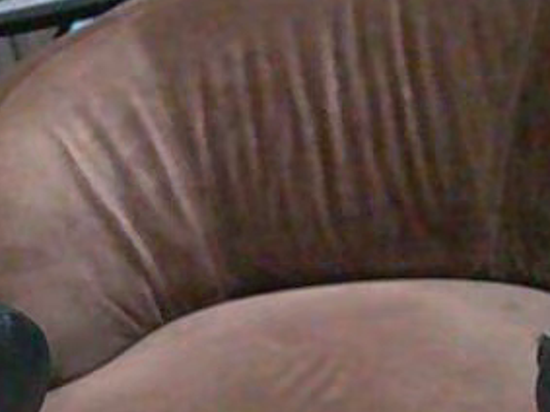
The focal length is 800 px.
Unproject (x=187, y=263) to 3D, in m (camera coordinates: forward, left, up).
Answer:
(0.870, 0.097, -0.065)

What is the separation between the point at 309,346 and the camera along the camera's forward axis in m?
0.727

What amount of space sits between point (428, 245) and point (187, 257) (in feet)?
0.851

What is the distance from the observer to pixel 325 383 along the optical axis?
25.63 inches

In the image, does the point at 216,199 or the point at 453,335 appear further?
the point at 216,199

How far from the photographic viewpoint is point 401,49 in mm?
839

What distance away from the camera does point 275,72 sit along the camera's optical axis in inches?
34.18

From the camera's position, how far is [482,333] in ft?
2.322

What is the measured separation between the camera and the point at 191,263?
0.872m

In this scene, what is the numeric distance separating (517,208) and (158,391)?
1.280ft

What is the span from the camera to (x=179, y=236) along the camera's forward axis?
864mm

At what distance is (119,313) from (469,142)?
1.311ft

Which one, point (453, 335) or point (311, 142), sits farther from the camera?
point (311, 142)

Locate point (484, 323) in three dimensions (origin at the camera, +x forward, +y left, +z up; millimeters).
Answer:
(727, -191, -109)

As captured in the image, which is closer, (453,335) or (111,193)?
(453,335)

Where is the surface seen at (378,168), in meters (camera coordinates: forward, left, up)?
(0.842, -0.106, 0.037)

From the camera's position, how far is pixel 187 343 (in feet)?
2.604

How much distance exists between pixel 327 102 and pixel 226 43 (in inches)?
5.11

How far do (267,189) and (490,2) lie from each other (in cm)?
28.7

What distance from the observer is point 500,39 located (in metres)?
0.794

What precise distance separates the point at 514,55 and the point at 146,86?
1.232 ft
